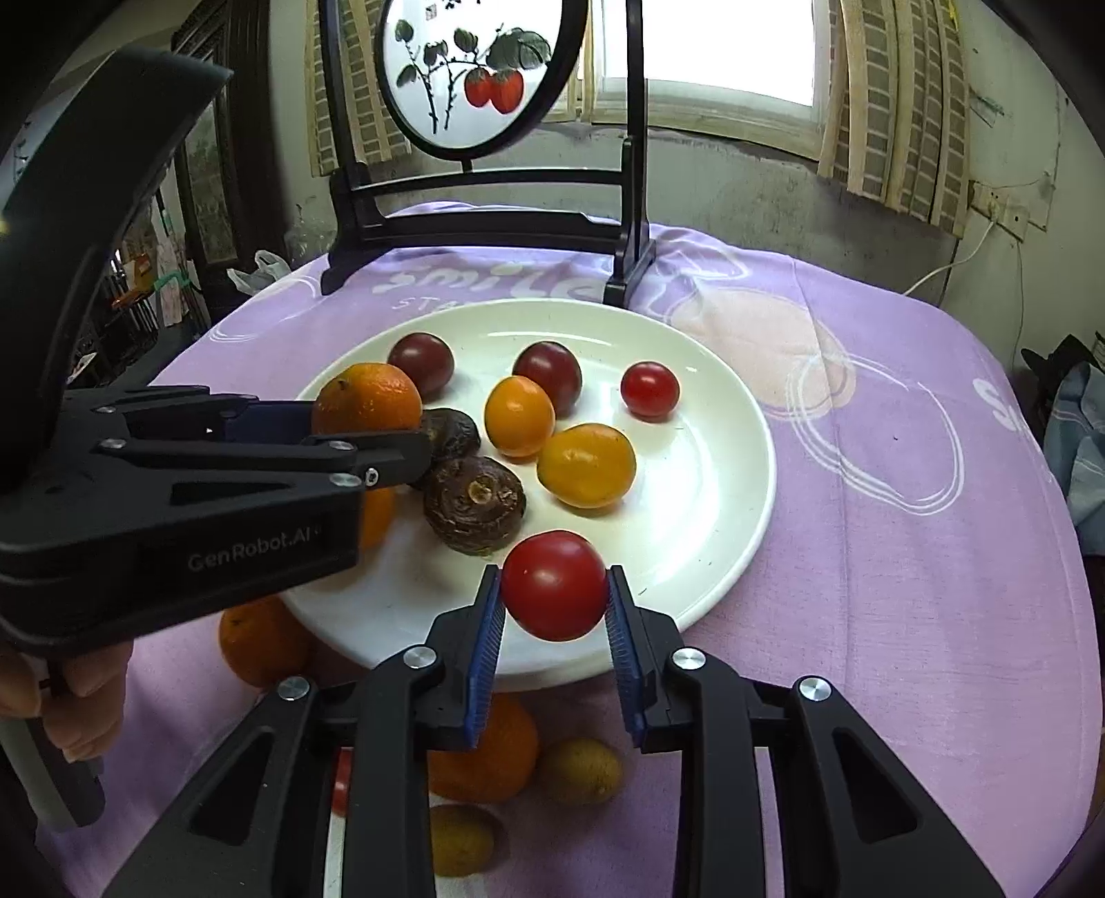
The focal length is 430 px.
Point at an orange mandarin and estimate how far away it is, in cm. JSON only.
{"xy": [367, 398], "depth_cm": 13.6}
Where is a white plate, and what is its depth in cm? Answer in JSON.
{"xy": [705, 484], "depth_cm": 19.4}
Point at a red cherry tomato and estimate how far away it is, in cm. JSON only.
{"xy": [554, 586], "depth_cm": 10.1}
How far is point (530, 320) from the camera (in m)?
0.280
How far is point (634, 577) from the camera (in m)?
0.164
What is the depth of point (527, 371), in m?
0.217
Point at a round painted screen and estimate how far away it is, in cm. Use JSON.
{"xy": [484, 180], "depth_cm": 34.1}
